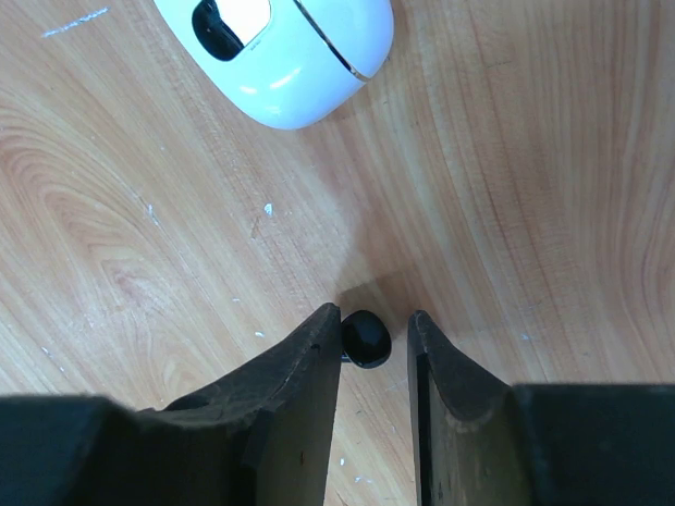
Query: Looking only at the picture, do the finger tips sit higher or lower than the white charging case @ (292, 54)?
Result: The finger tips are lower in the picture.
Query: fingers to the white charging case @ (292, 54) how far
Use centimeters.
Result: The white charging case is located 8.1 cm from the end effector's fingertips.
